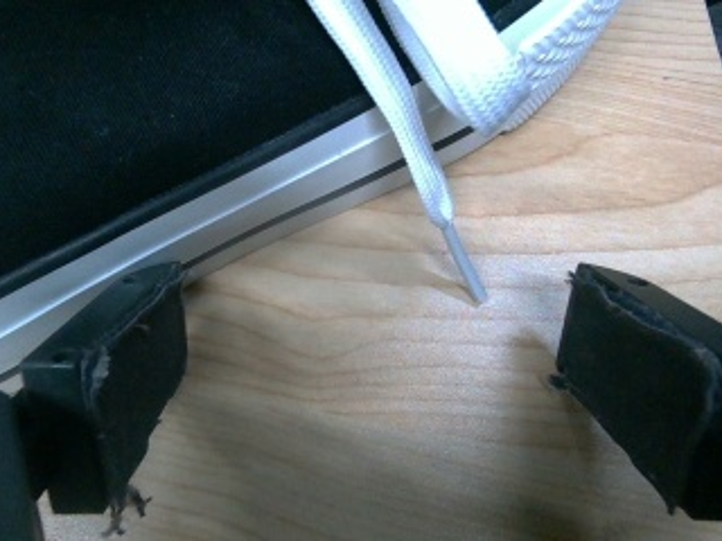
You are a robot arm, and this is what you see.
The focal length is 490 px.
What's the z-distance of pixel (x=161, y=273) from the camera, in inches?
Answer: 3.3 inches, roughly.
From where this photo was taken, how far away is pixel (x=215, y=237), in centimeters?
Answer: 9.6 centimeters.
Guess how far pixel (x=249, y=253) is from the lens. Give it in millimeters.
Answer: About 114 millimeters from the camera.
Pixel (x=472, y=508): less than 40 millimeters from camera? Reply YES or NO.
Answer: NO
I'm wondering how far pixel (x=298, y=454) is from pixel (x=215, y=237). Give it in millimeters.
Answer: Approximately 46 millimeters.
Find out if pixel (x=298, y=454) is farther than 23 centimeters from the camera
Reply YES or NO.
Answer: NO
